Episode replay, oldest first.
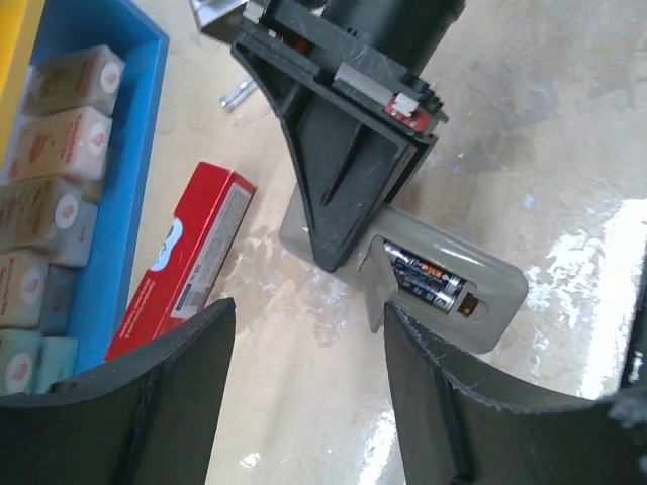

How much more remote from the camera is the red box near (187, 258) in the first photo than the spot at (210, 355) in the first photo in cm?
~19.7 cm.
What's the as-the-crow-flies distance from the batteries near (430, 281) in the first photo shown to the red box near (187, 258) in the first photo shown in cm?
~20.4 cm.
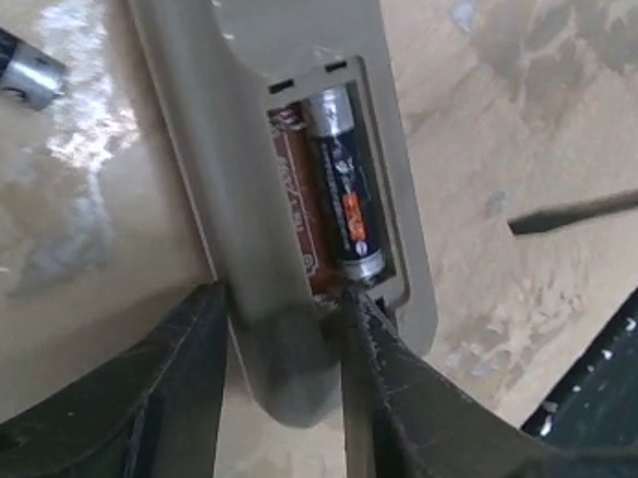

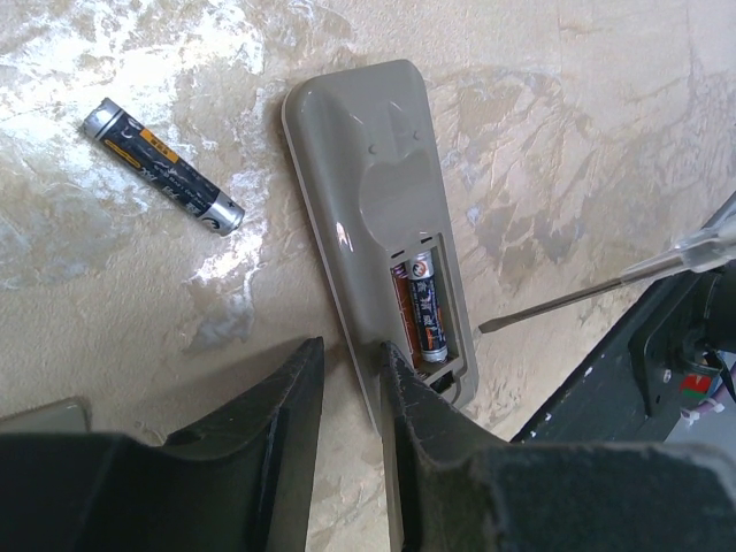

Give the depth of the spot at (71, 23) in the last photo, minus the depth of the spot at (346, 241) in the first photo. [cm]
-9.5 cm.
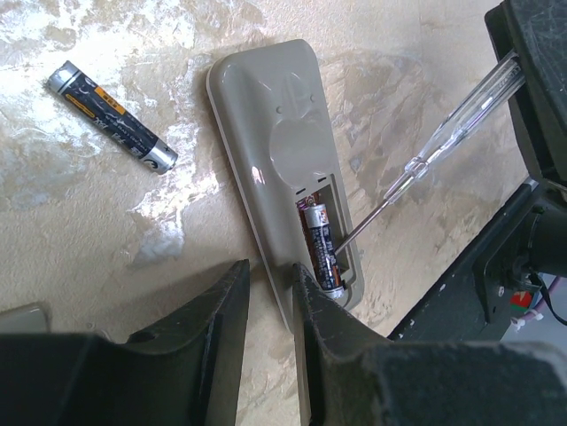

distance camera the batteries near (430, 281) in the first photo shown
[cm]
~18.8 cm.
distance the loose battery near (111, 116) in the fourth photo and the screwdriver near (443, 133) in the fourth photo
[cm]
~13.6 cm.
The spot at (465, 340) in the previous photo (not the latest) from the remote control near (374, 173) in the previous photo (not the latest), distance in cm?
~7.6 cm.
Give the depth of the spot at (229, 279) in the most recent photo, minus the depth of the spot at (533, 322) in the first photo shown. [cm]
-12.6 cm.
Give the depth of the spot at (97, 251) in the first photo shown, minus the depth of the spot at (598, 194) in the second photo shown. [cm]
17.9 cm.
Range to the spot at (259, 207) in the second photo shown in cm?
~14.1 cm.
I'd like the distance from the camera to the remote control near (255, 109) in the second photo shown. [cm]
~13.4 cm.
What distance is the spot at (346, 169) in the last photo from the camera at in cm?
~18.7 cm.
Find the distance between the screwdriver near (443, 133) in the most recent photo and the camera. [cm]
~15.8 cm.
